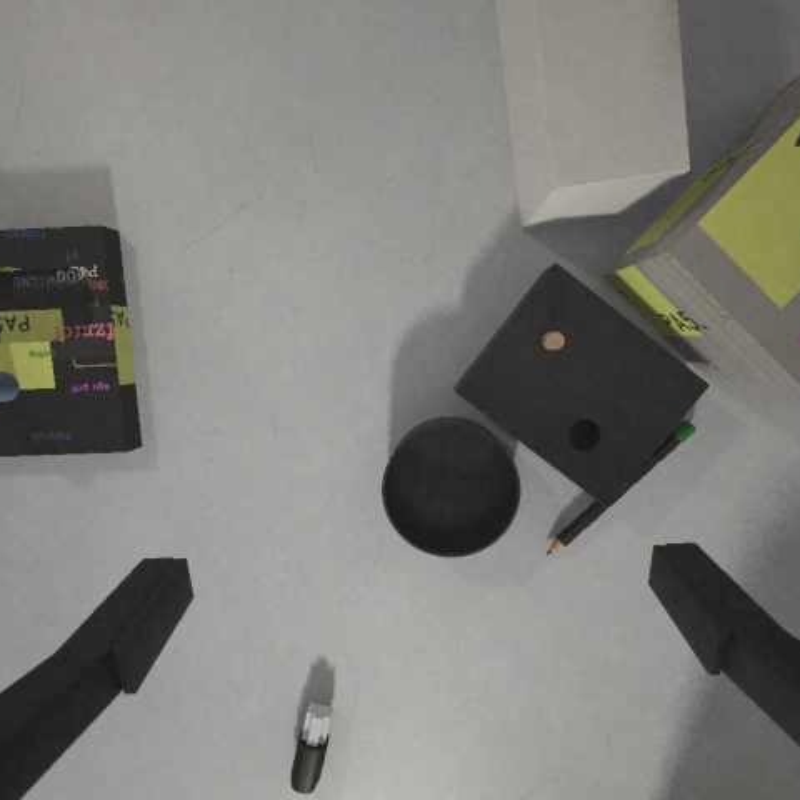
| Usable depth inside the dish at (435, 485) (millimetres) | 17 |
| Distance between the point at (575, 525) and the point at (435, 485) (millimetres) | 67 |
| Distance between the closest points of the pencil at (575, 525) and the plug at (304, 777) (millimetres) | 130 |
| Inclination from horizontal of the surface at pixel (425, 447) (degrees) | 0 |
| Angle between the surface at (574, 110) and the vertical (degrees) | 90 |
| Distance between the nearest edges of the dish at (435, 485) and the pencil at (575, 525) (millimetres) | 28 |
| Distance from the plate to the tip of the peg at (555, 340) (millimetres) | 8 |
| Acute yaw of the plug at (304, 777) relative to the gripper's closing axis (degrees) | 76 |
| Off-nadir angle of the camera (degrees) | 8 |
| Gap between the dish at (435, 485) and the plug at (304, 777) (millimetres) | 99 |
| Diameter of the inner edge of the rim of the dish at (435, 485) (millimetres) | 56 |
